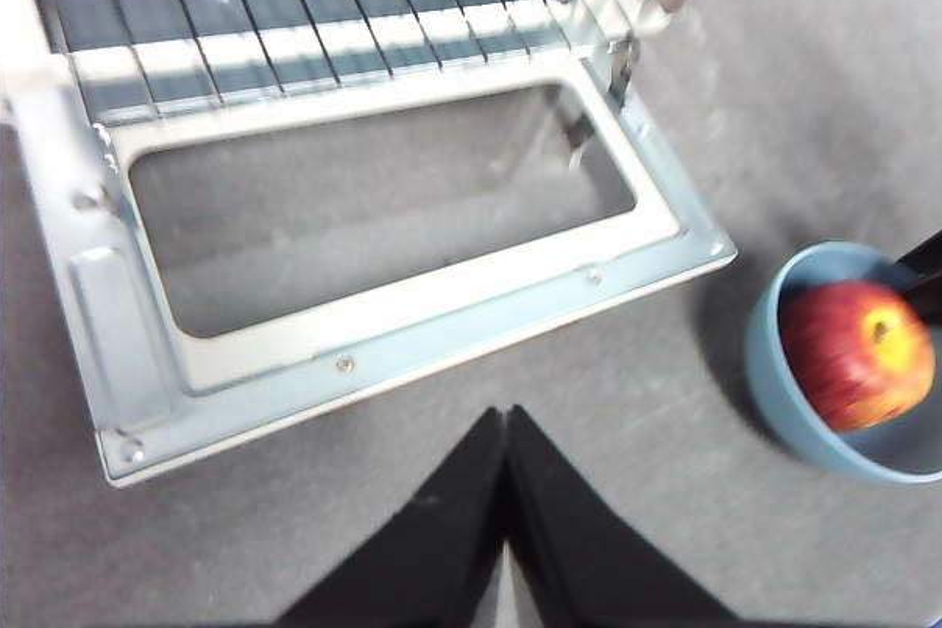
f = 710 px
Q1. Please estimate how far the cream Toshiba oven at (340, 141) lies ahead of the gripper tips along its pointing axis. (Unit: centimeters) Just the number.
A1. 26.9

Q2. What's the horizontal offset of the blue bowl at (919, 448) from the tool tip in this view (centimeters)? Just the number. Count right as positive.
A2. 20.2

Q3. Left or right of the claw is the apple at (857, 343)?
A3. right

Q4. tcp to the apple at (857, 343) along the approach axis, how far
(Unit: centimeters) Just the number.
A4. 19.8

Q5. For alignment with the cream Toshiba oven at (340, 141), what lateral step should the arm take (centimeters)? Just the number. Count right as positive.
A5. -8.9

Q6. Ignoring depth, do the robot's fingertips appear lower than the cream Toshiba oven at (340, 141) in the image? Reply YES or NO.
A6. YES

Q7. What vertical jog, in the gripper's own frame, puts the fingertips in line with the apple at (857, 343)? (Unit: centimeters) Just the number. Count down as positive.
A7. 8.8

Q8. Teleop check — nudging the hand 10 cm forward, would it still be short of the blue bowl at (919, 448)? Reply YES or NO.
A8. YES

